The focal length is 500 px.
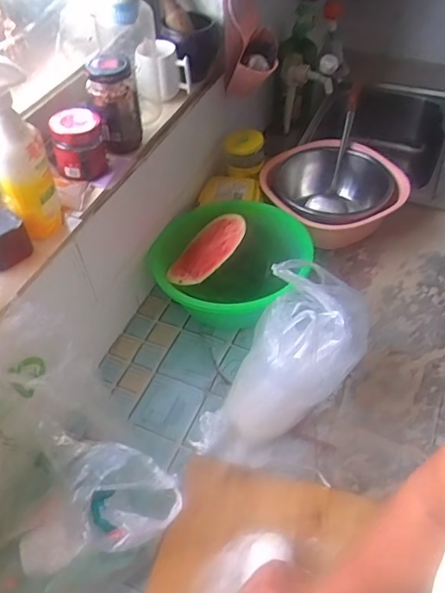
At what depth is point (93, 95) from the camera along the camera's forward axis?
72.0cm

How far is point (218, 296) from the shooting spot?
0.83m

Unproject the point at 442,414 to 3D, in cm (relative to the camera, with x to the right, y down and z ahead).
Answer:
(34.6, 18.5, 78.8)

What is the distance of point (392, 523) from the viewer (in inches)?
18.34

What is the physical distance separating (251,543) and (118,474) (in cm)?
23.7

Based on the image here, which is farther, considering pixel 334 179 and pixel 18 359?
pixel 334 179

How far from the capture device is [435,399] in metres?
0.81

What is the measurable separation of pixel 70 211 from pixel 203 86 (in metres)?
0.36

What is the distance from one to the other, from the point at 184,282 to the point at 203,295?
4.2 centimetres

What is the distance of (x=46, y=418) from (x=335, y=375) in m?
0.37

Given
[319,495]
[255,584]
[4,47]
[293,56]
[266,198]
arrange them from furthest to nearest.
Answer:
1. [293,56]
2. [266,198]
3. [4,47]
4. [319,495]
5. [255,584]

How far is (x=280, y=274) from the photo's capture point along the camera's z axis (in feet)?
2.41

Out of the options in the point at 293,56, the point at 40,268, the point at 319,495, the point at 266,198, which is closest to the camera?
the point at 40,268

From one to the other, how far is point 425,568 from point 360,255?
2.233 feet

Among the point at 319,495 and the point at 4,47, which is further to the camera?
the point at 4,47

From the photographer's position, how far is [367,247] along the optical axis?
1027 mm

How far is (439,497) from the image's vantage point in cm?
41.4

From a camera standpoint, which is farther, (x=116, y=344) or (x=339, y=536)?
(x=116, y=344)

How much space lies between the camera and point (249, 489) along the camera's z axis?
2.308ft

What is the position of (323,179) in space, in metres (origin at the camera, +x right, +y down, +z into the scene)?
(0.223, -0.257, 1.104)

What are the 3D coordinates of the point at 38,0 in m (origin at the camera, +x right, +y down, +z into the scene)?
(-0.276, -0.443, 0.746)

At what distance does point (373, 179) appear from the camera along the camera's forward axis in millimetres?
1078

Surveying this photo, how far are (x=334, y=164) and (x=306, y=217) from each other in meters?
0.22
